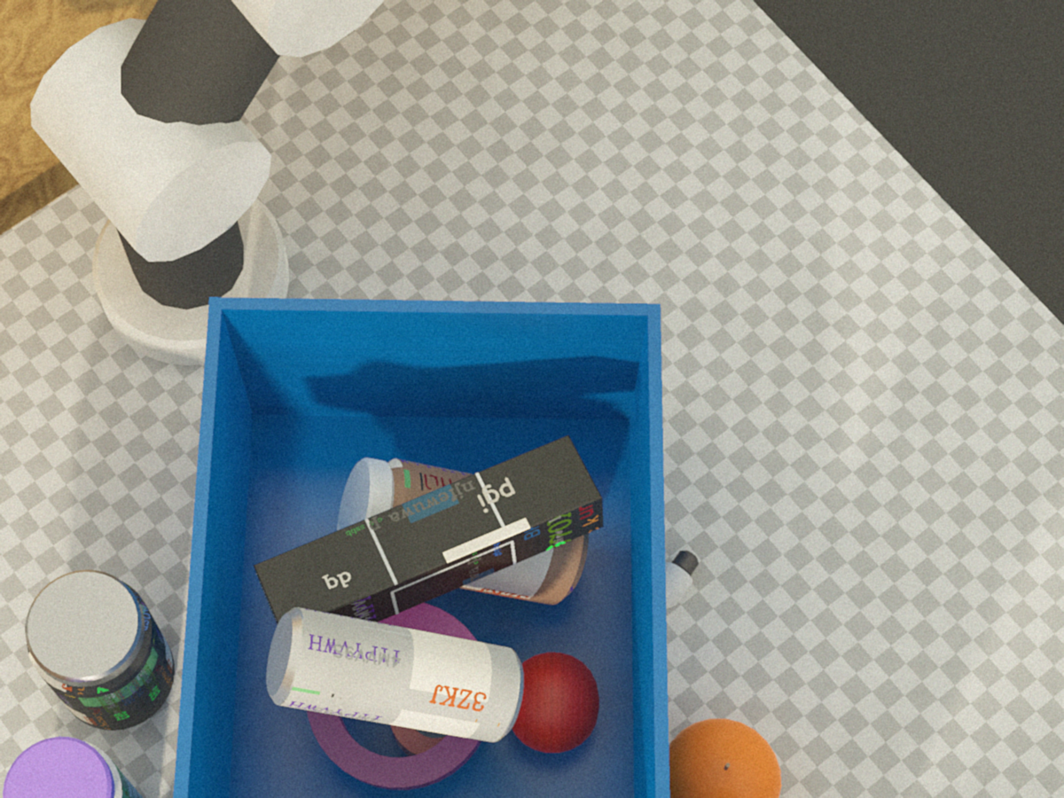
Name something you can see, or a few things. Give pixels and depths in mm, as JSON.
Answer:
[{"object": "plug", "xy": [679, 576], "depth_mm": 1266}, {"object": "jar", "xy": [99, 649], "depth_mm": 1141}]

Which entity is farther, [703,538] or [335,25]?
[703,538]

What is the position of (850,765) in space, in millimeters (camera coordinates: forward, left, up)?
(1245, -196, -225)

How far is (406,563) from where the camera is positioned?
113.7 cm

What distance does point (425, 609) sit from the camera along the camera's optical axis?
121.1 centimetres

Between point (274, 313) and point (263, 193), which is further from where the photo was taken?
point (263, 193)

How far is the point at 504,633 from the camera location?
49.95 inches

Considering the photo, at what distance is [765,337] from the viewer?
135.1 centimetres

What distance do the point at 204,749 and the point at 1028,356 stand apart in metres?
0.60

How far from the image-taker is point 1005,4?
2557 mm

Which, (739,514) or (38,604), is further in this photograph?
(739,514)

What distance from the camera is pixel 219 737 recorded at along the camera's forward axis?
1.18m

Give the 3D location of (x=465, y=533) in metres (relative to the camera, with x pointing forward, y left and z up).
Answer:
(1.145, 0.037, -0.076)

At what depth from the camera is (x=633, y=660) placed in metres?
1.25

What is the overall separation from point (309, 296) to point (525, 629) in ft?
0.89

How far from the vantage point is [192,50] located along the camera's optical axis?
110.6 cm

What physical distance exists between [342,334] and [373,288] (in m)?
0.17

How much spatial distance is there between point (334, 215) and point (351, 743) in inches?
14.86
